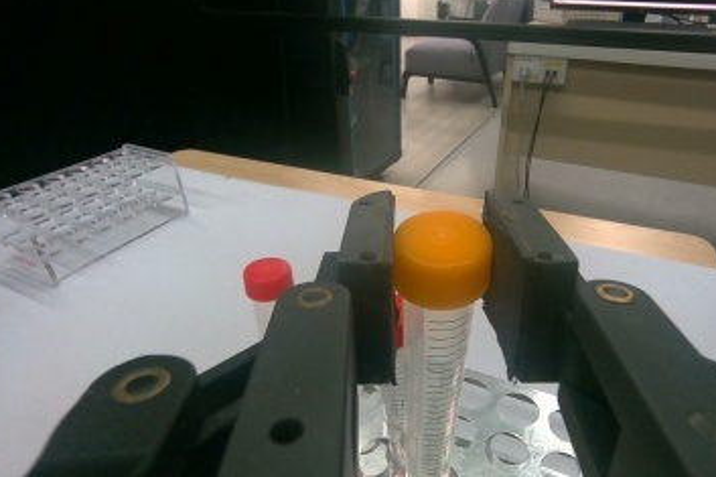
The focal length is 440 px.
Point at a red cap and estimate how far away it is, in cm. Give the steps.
Location: (268, 279)
Edges: (244, 280), (293, 280)
Size in the image = 293 - 244 = 49 px
Real size ≈ 2.1 cm
Depth = focal length × real size / size in the image = 440 × 2.1 / 49 = 18.9 cm
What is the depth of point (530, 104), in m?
1.515
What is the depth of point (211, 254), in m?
0.444
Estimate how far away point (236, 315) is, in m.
0.365
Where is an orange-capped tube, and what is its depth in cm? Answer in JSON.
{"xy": [439, 283], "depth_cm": 9.1}
